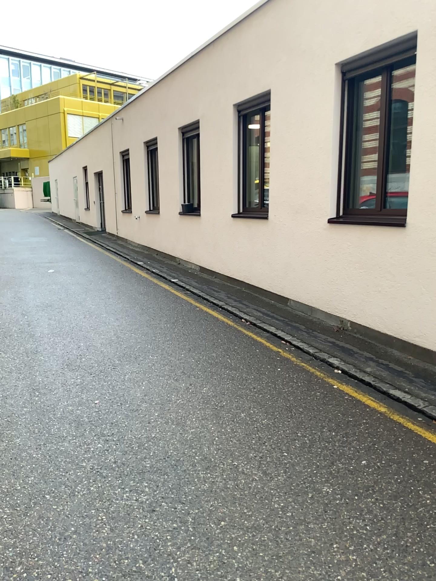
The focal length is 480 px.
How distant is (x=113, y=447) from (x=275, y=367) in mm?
1940

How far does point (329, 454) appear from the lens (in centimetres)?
296

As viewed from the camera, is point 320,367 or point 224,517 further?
point 320,367

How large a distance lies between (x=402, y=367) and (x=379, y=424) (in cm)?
118

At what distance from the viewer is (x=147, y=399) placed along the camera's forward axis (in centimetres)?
364

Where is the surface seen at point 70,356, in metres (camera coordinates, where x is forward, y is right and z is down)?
(4.48, -1.36, 0.67)

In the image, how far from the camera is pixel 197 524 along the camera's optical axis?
2.28 m

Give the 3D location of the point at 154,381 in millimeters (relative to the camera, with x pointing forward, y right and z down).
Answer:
(4004, -520, 807)

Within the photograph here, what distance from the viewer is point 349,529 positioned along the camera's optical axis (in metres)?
2.30

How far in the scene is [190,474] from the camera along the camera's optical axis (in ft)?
8.80

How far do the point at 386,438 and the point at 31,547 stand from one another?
2209 millimetres

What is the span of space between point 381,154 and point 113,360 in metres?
3.24

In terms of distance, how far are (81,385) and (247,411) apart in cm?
134

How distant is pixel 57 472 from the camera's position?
2656mm

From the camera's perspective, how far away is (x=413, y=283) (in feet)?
15.0

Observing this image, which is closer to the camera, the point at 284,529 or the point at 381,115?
the point at 284,529

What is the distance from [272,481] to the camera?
265 centimetres

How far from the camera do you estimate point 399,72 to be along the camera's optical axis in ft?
14.8

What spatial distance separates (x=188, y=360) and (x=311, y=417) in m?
1.46

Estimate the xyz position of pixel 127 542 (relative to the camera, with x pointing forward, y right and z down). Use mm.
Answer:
(2156, -402, 1155)
